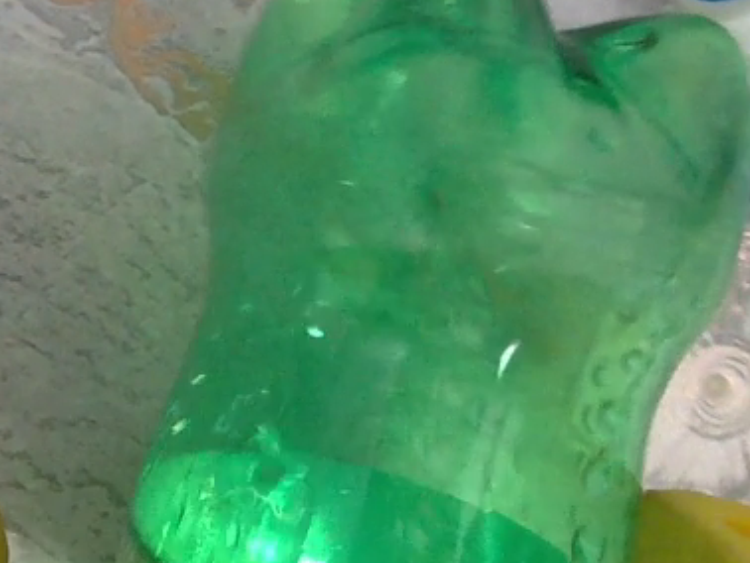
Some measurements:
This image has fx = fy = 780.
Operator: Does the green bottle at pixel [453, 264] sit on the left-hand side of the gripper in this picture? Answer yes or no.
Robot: no
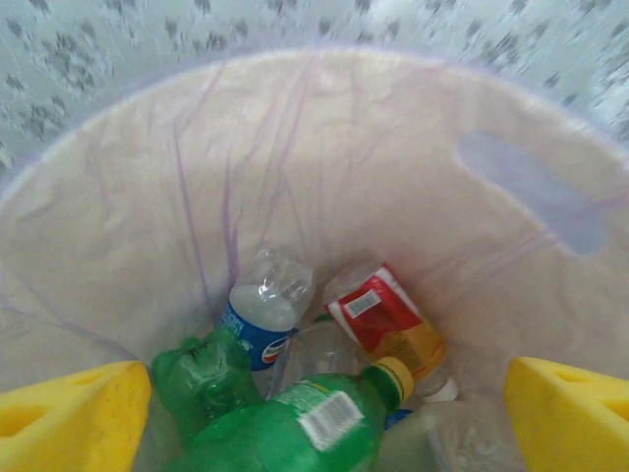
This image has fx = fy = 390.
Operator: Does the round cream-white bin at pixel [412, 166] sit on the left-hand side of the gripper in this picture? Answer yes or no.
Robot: no
